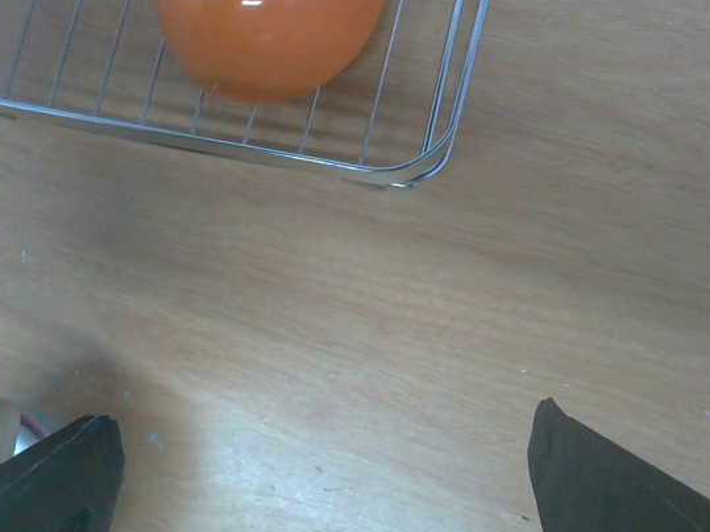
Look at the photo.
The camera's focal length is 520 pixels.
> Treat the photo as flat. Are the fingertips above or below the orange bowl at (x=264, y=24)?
below
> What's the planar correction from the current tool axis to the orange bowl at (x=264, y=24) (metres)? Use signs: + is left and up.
(0.027, 0.067)
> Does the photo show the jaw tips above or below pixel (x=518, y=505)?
above
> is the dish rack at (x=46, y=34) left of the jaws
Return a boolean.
true
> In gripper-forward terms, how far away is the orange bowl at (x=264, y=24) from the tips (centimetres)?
16.7
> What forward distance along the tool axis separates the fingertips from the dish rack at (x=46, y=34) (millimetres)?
279
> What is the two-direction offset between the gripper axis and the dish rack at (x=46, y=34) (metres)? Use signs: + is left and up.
(0.177, 0.060)
